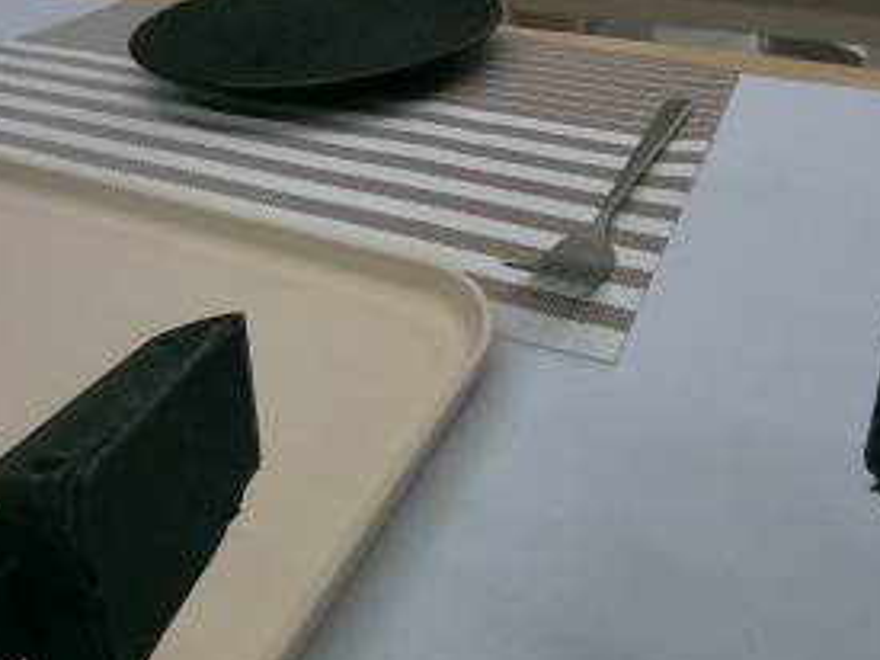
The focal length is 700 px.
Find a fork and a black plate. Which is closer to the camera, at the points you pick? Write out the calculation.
Fork: pixel (577, 261), depth ≈ 24.5 cm
Black plate: pixel (337, 27), depth ≈ 42.3 cm
Compare the depths: 24.5 < 42.3
Answer: fork
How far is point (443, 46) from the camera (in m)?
0.373
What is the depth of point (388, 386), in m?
0.197
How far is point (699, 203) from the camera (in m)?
0.275
